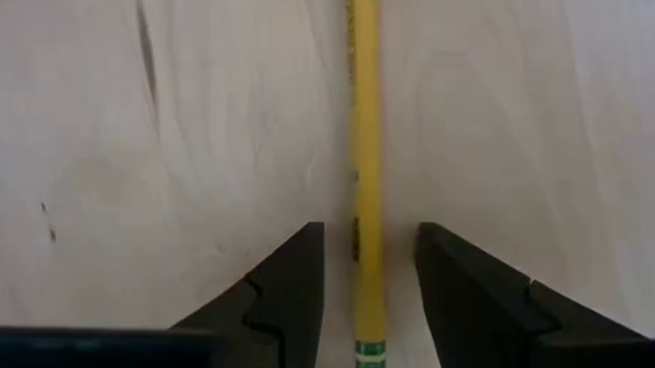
Taking depth into account, the yellow pencil at (363, 122) and the surface at (466, 50) are 3.2 cm apart.
The estimated depth of the yellow pencil at (363, 122) from the camera is 10.4 cm.
From where the picture was taken, the surface at (608, 196) is about 11.0 cm away.
The surface at (608, 196) and the surface at (187, 46) sit about 11.2 cm from each other.
